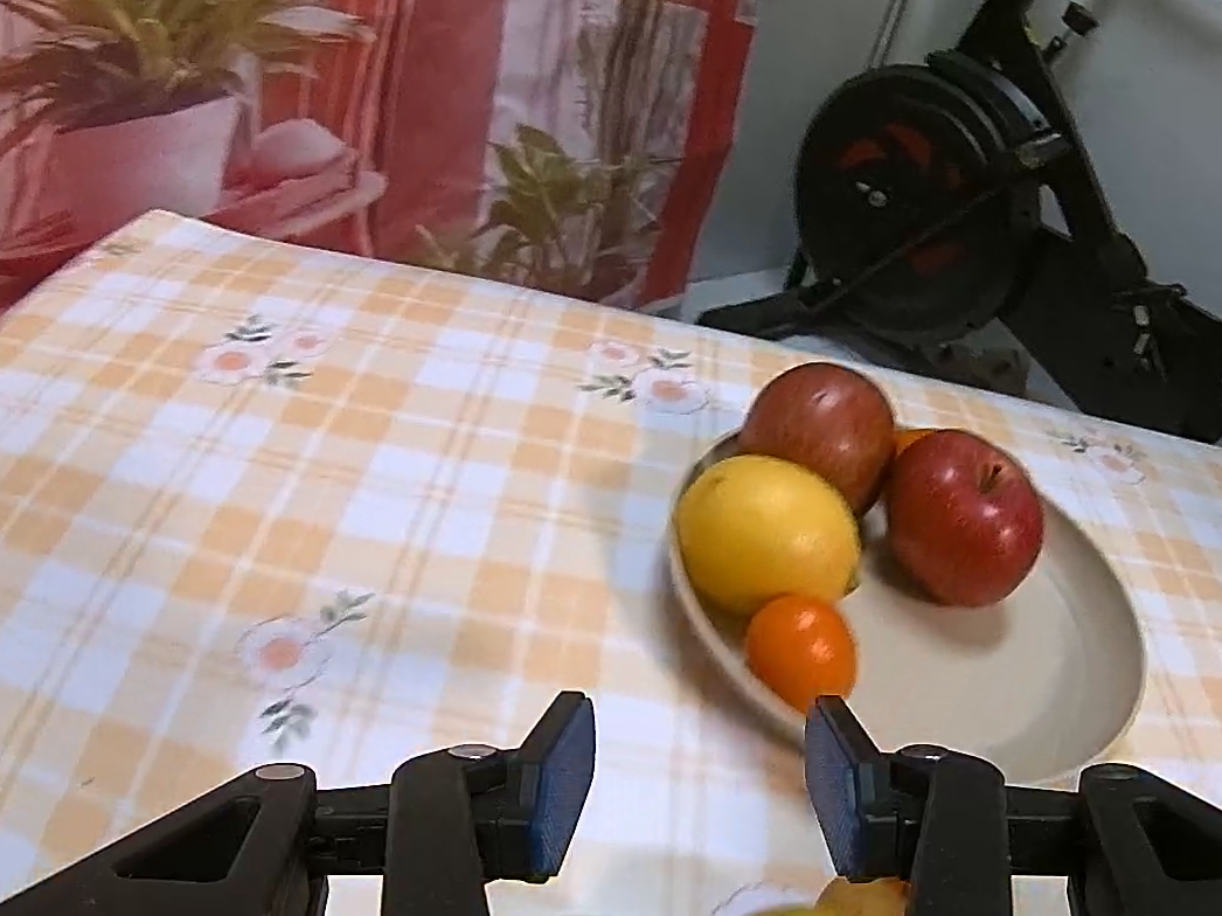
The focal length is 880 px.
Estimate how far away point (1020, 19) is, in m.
1.083
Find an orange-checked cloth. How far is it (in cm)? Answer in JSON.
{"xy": [235, 504], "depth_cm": 30.1}
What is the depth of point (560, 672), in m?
0.282
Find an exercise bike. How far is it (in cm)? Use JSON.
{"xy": [930, 166], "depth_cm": 126.9}
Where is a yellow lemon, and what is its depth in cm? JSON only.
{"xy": [761, 531], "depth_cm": 28.2}
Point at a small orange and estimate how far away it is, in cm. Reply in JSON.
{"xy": [800, 646], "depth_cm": 26.4}
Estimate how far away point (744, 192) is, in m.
1.542
